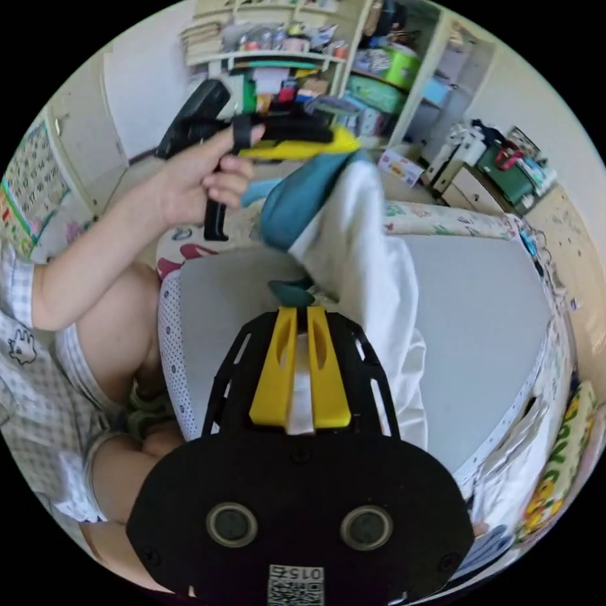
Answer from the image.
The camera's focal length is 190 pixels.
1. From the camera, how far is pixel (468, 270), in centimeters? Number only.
47.1
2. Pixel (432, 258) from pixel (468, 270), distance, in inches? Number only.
6.9
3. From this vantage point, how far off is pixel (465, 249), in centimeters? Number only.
52.0
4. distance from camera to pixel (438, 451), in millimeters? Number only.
249
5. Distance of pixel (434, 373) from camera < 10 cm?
No
